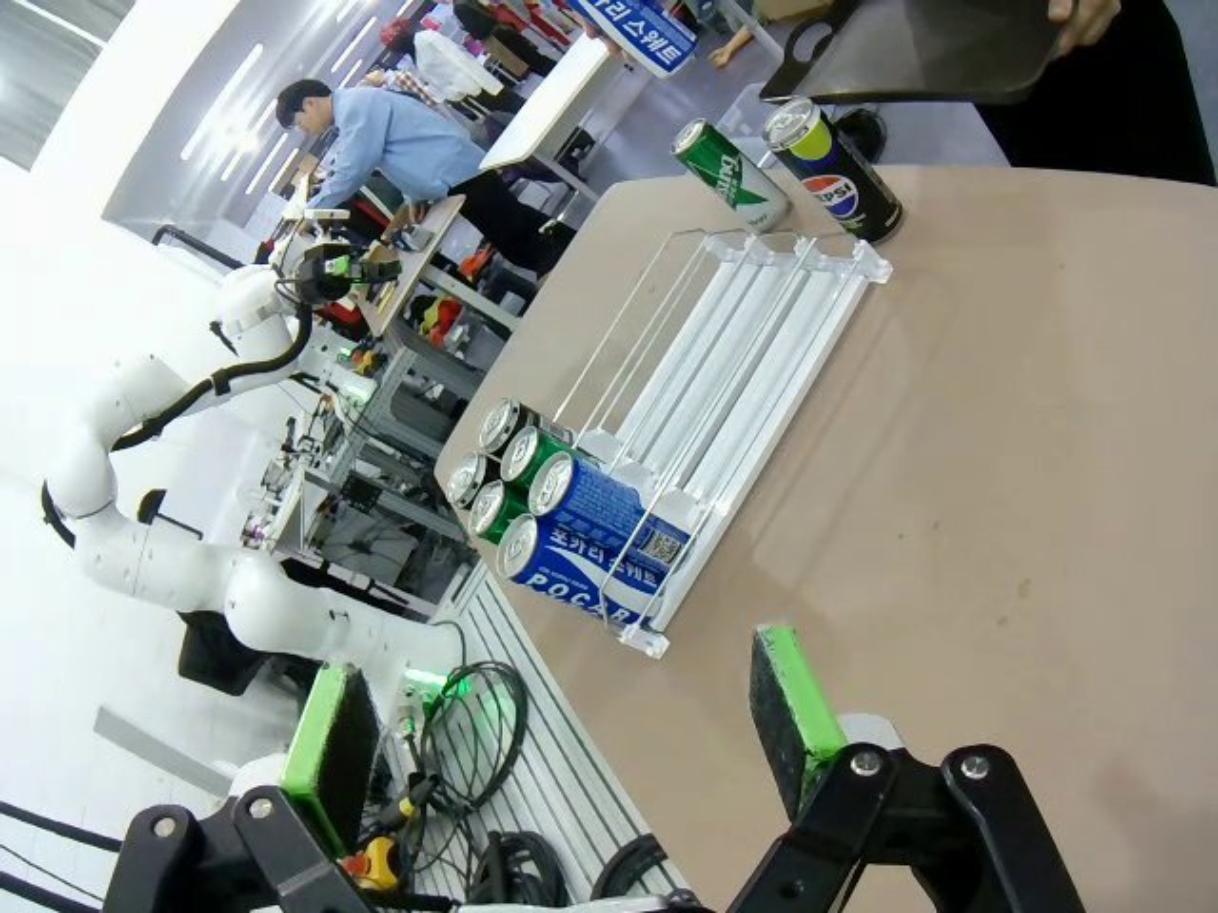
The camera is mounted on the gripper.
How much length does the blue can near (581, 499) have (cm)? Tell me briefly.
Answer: Estimated 13.0 centimetres.
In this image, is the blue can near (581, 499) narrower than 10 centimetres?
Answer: Yes.
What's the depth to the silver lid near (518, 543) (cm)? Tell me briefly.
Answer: The silver lid near (518, 543) sits about 51.5 centimetres away.
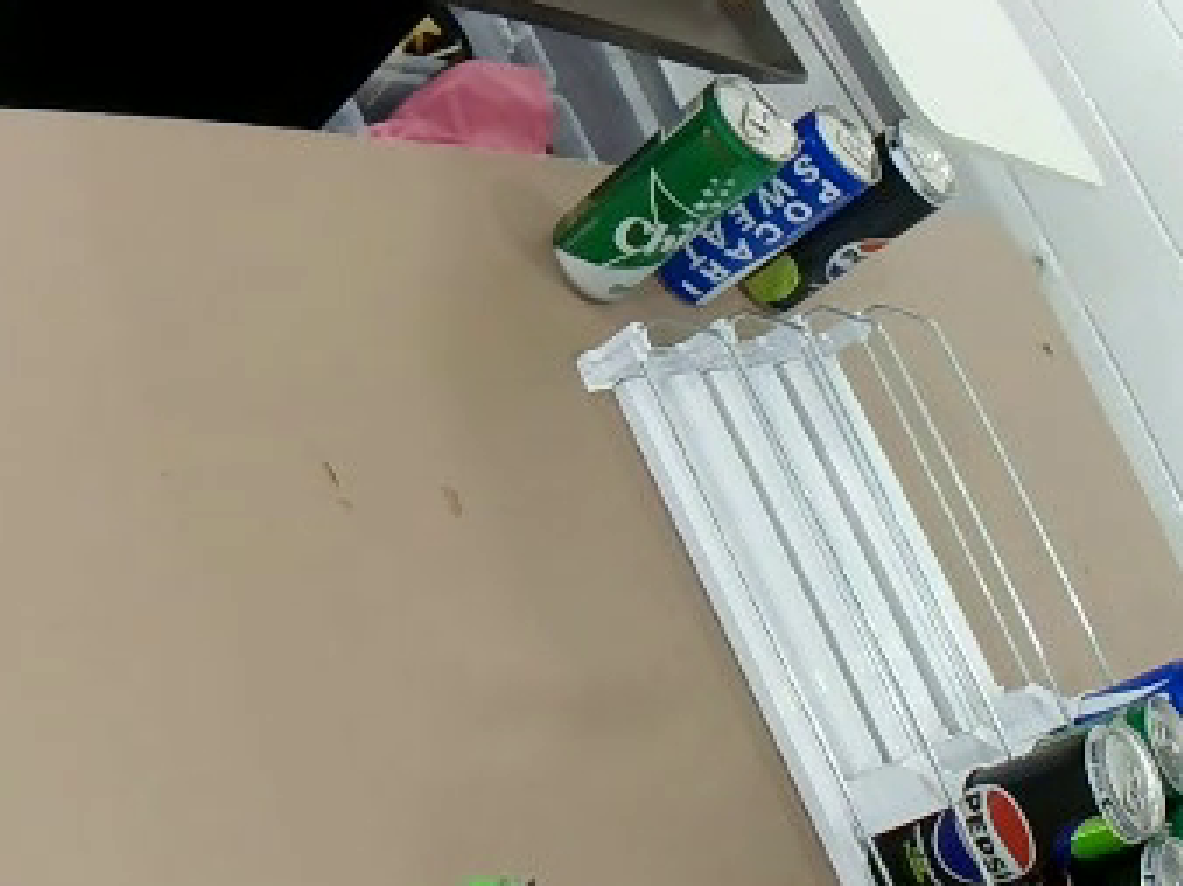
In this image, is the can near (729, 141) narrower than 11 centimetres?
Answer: Yes.
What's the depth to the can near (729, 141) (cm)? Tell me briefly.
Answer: The can near (729, 141) sits about 56.0 centimetres away.
